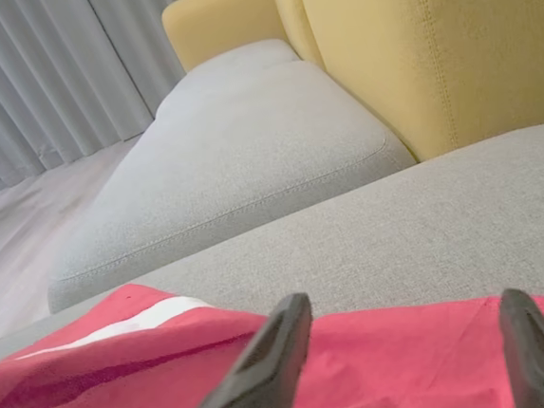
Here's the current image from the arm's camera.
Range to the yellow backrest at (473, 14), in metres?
0.523 metres
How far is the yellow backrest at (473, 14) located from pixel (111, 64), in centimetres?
355.5 centimetres
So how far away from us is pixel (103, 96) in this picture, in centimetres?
382.9 centimetres
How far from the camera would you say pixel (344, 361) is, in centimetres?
21.8 centimetres
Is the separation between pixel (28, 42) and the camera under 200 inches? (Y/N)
Y
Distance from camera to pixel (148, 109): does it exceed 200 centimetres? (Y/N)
Y
